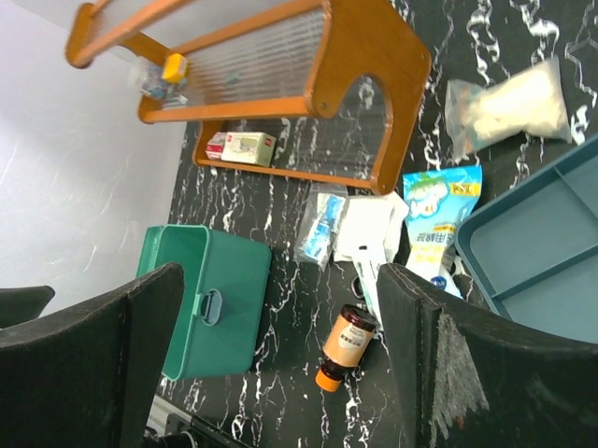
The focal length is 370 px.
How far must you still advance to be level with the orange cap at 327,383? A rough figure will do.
It's 5 cm.
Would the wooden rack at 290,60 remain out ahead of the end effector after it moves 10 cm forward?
Yes
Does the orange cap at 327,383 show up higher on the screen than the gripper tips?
No.
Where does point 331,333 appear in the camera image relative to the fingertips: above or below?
Point 331,333 appears below the fingertips in the camera image.
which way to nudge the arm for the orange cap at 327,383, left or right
Right for the orange cap at 327,383.
